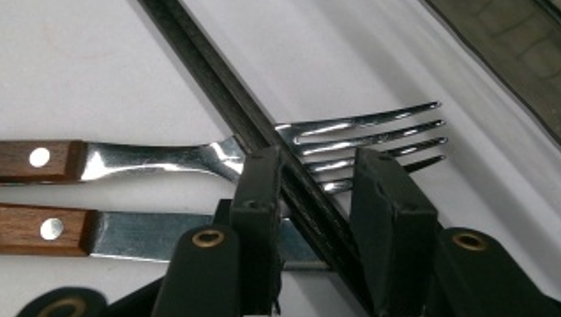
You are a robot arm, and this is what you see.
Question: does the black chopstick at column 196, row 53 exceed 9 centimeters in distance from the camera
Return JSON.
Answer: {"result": true}

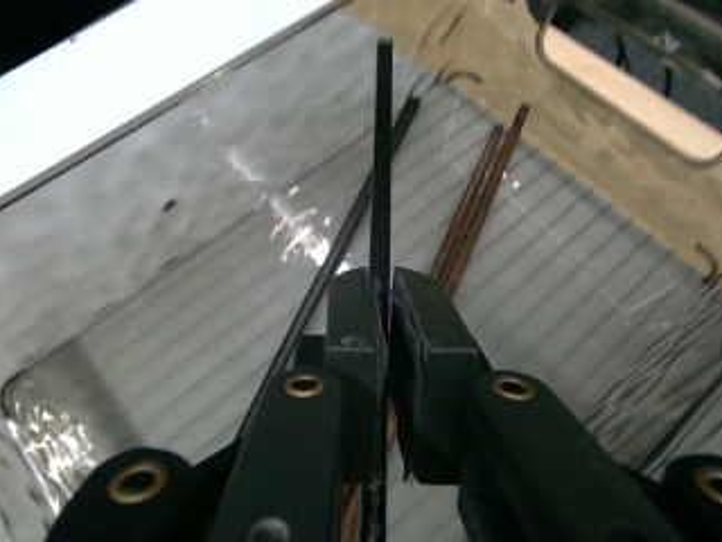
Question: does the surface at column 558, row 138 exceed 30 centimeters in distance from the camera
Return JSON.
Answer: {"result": false}

